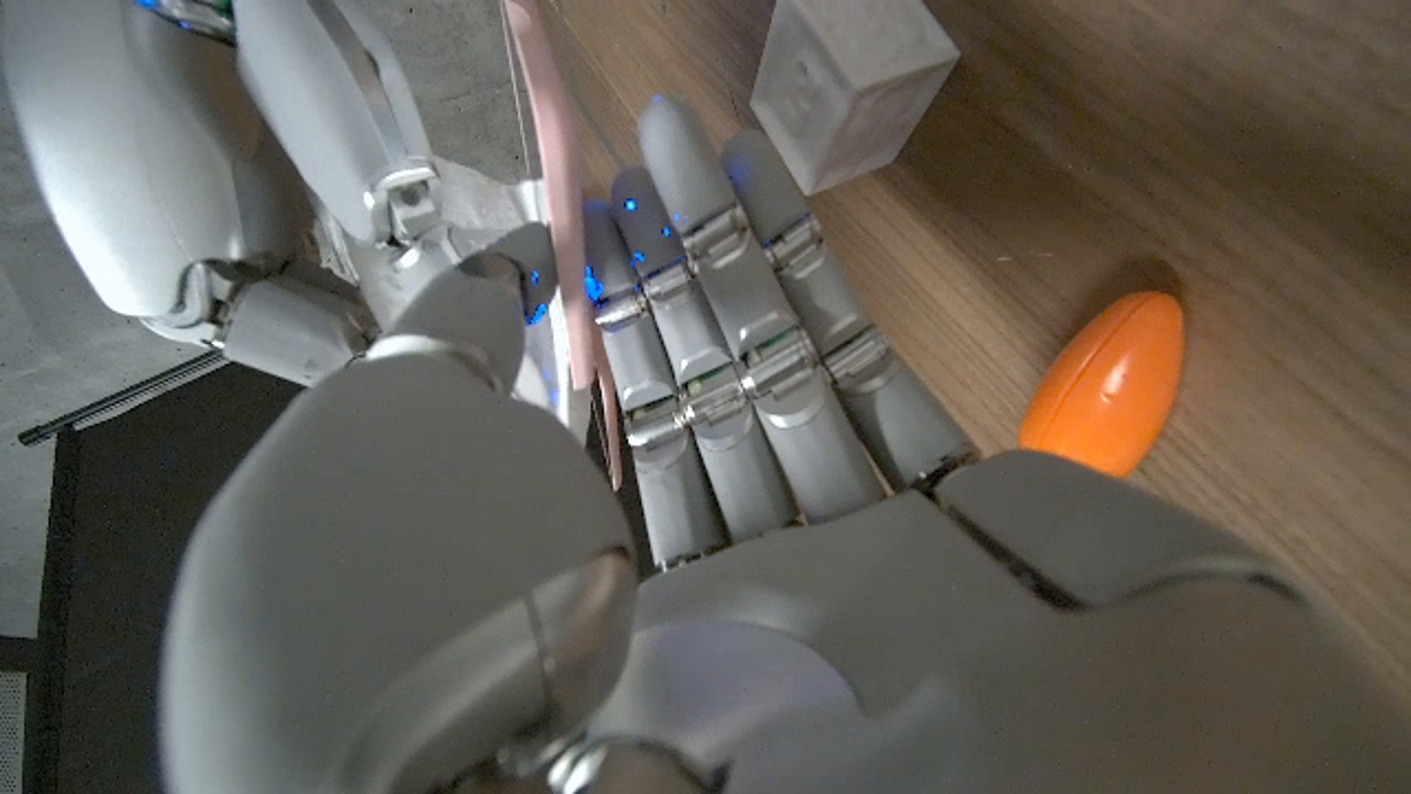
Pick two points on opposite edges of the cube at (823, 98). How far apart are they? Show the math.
Real size ≈ 7.8 cm
Edges: (752, 98), (933, 98)
Apparent size = 933 - 752 = 181 px
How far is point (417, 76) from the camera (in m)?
0.763
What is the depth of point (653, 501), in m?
0.103
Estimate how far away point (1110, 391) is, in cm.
16.4
